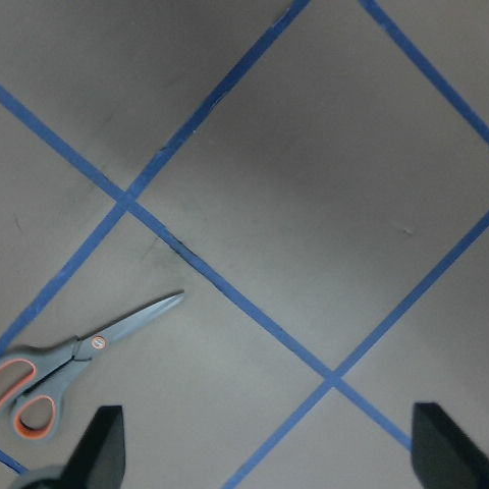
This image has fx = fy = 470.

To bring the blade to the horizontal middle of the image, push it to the right.
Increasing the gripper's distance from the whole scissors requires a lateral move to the right.
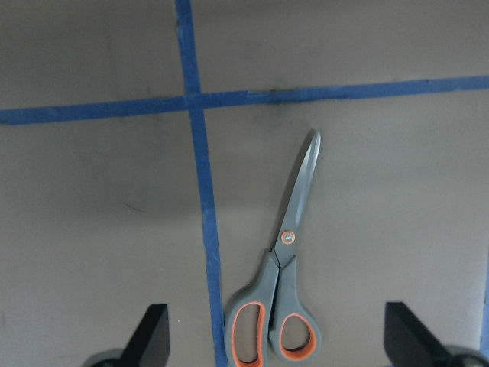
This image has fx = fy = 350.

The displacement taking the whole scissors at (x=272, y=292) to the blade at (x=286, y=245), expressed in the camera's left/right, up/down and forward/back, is 1.1 centimetres right, 3.6 centimetres up and 0.1 centimetres forward.
